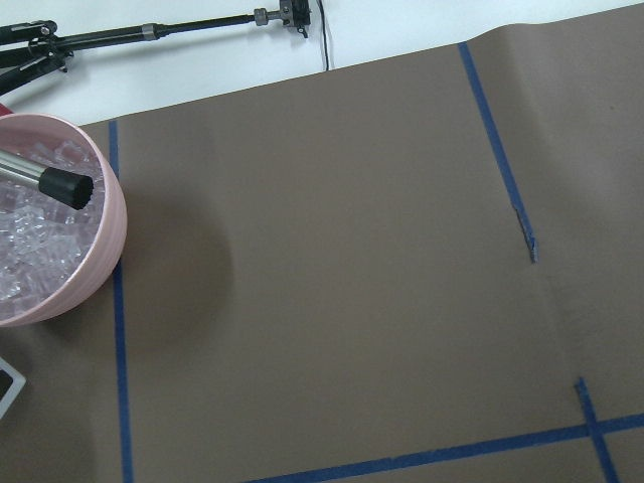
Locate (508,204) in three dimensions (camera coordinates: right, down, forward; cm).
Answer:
(17.7, -3.8, 44.5)

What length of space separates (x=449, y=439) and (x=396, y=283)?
140mm

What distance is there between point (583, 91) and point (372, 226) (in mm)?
255

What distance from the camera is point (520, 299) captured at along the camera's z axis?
0.419 meters

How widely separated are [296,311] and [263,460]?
0.131m

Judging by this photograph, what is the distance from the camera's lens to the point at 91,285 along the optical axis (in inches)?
16.10

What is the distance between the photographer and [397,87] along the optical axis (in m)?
0.498

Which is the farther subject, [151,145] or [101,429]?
[151,145]

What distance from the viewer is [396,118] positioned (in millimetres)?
487

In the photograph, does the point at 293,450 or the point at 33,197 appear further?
the point at 33,197

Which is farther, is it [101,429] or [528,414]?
[101,429]

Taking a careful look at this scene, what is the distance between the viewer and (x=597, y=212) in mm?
433

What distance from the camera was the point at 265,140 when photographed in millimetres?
499

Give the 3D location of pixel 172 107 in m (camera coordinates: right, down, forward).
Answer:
(-0.169, -0.154, 0.527)

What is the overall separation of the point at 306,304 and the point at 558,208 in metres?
0.253

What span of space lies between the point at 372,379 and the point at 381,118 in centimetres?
26.3

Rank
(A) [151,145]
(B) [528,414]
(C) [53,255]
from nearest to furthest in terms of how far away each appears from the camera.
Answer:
(B) [528,414] → (C) [53,255] → (A) [151,145]

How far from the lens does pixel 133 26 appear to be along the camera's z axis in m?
0.675

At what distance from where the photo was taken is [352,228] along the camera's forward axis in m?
0.457

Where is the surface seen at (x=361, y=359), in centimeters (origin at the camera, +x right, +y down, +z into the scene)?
(3.5, 10.3, 42.0)

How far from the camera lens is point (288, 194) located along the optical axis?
1.562 ft

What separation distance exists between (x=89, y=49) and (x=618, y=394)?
2.480 feet

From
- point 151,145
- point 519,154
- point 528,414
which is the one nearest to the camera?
point 528,414
